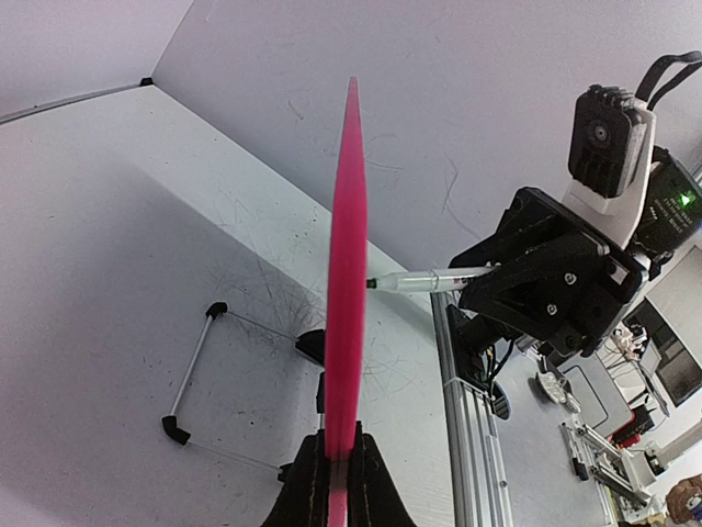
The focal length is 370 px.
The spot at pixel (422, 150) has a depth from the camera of 0.670 meters.
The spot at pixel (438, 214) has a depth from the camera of 0.723 meters.
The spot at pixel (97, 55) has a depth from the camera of 0.449 meters.
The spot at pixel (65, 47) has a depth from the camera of 0.371 meters.
